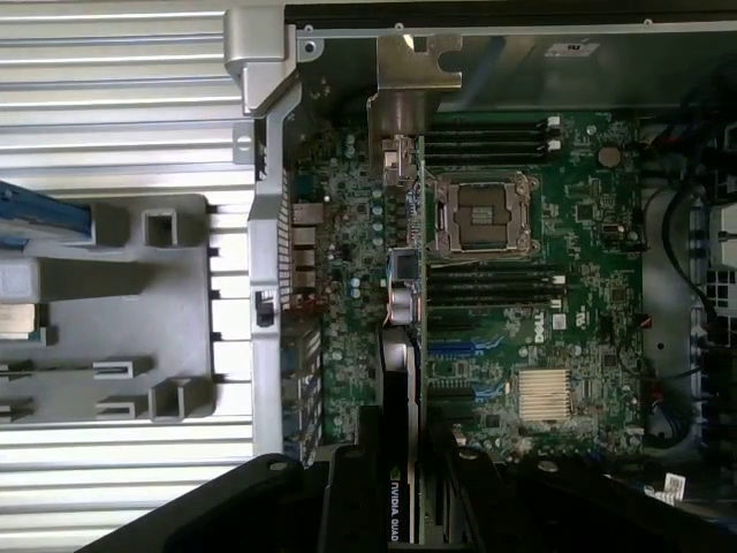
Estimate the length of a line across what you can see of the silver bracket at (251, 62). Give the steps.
Real size ≈ 4.1 cm
Edges: (225, 62), (296, 62)
Size in pixels = 296 - 225 = 71 px
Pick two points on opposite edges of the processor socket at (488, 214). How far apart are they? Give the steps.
Real size ≈ 8.2 cm
Edges: (435, 213), (529, 216)
Size in pixels = √((529 - 435)² + (216 - 213)²) = 94 px
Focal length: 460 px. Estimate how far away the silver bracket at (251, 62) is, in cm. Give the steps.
Distance = focal length × real size / size in pixels = 460 × 4.1 / 71 = 26.6 cm
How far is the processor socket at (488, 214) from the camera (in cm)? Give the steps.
Distance = focal length × real size / size in pixels = 460 × 8.2 / 94 = 40.1 cm
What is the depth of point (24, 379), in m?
0.418
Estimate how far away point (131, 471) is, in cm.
42.8
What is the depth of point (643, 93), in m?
0.364
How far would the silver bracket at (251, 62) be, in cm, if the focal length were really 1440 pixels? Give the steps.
Distance = focal length × real size / size in pixels = 1440 × 4.1 / 71 = 83.2 cm
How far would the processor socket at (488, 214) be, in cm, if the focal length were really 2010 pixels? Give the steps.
Distance = focal length × real size / size in pixels = 2010 × 8.2 / 94 = 175.3 cm
